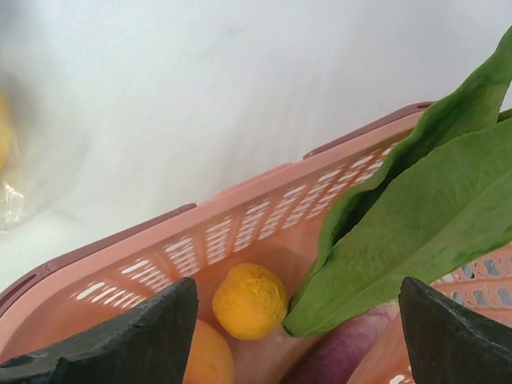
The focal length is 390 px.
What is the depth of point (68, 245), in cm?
30.5
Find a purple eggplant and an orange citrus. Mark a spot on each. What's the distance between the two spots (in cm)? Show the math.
Purple eggplant: pixel (320, 381), depth ~ 30.0 cm
Orange citrus: pixel (250, 299), depth ~ 27.7 cm
Gap in the image plane ~ 8.3 cm
Depth gap = 30.0 - 27.7 = 2.3 cm
Distance = sqrt(gap in the image plane**2 + depth gap**2) = sqrt(8.3**2 + 2.3**2) = 8.6 cm
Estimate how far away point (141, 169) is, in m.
0.33
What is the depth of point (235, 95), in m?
0.36
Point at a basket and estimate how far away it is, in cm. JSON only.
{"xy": [130, 236], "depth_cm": 16.1}
